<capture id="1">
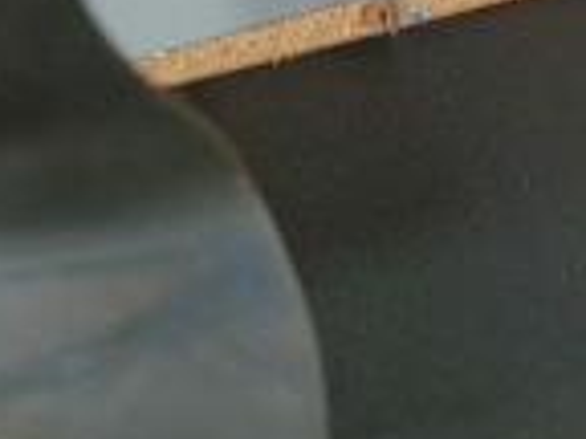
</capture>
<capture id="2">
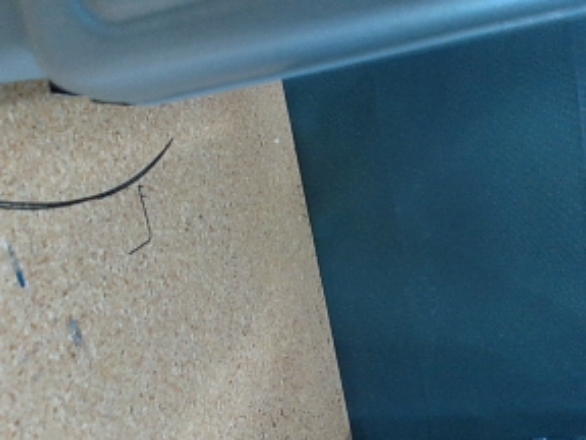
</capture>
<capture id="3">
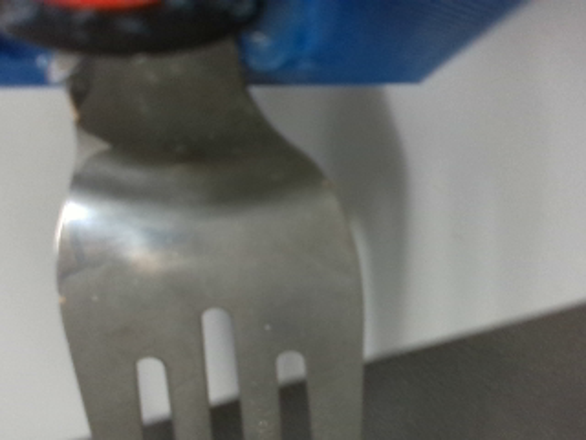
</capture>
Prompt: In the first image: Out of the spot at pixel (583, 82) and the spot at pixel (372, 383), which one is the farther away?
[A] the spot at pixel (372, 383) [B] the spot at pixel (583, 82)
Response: [B] the spot at pixel (583, 82)

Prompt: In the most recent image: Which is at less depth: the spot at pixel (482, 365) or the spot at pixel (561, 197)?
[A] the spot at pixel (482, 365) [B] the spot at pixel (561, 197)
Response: [B] the spot at pixel (561, 197)

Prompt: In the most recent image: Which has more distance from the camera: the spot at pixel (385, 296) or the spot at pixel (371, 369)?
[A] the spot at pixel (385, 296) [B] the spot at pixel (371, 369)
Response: [B] the spot at pixel (371, 369)

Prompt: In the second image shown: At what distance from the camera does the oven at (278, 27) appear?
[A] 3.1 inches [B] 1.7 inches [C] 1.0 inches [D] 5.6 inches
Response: [A] 3.1 inches

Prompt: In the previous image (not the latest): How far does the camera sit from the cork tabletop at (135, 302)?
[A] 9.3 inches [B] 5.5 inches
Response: [A] 9.3 inches

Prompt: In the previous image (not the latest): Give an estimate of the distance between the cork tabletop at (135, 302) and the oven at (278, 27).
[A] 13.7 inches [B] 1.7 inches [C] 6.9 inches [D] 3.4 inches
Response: [C] 6.9 inches

